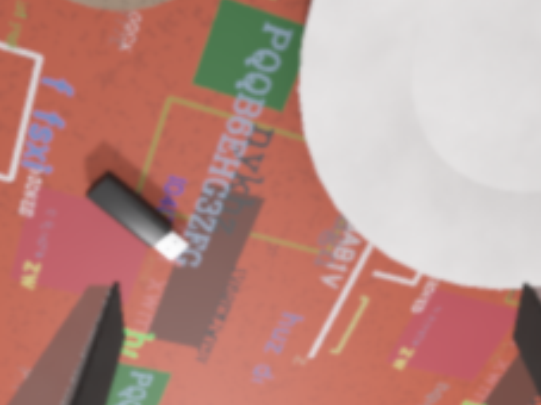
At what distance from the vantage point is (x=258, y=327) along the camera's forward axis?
363 mm

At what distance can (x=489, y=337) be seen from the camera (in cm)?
38.3

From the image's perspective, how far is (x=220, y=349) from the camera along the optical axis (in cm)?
36.9

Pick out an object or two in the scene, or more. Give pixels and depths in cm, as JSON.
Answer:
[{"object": "USB stick", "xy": [134, 213], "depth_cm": 30.5}]

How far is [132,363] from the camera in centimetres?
36.9

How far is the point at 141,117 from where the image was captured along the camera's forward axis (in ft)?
0.953

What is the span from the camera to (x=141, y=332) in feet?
1.174
